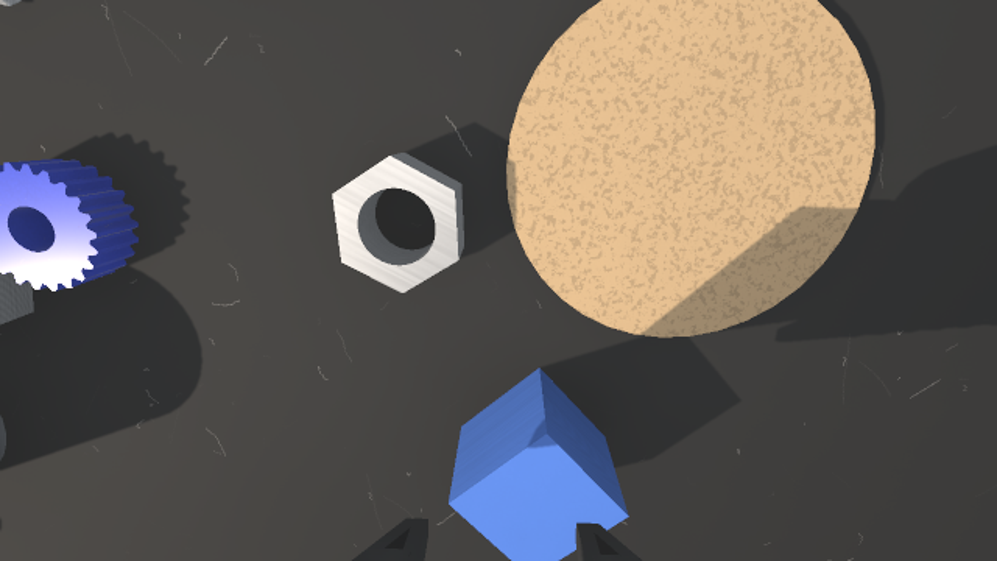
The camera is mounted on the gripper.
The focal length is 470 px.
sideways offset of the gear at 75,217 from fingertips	Left 12 centimetres
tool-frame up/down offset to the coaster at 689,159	Up 8 centimetres
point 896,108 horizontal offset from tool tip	Right 11 centimetres
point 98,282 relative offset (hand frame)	Left 13 centimetres, up 4 centimetres and forward 6 centimetres
